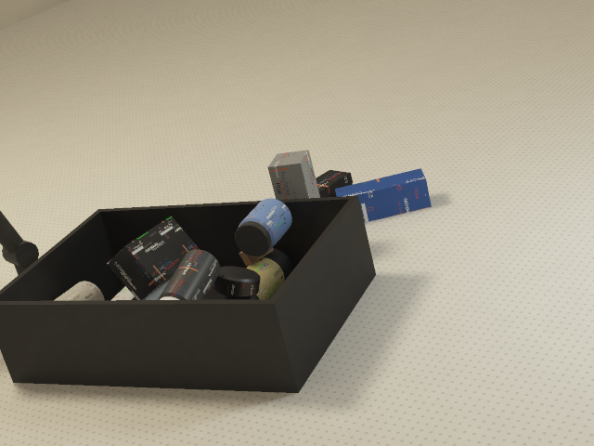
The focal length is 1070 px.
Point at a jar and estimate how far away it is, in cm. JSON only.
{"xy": [192, 277], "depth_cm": 184.9}
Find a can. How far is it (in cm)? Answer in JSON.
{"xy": [237, 282], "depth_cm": 191.0}
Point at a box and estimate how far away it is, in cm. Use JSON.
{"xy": [151, 257], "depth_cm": 194.5}
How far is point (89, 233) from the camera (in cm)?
223.0
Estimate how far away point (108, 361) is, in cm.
189.9
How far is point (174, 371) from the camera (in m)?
1.846
